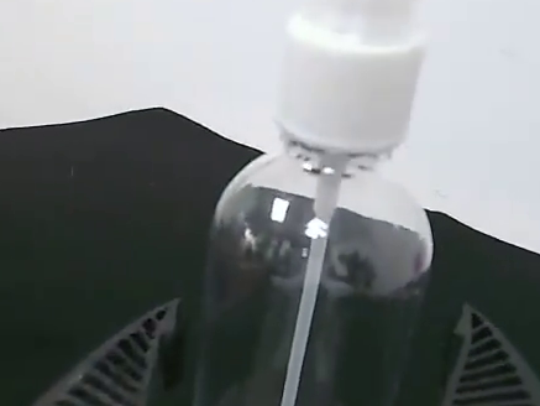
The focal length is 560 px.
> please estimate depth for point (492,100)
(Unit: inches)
~14.7 in
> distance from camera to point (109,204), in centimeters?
~30.3 cm
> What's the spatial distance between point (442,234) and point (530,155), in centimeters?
~8.1 cm
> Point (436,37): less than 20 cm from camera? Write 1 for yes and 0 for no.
0
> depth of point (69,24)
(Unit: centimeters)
~56.9 cm
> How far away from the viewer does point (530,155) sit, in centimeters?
~36.8 cm
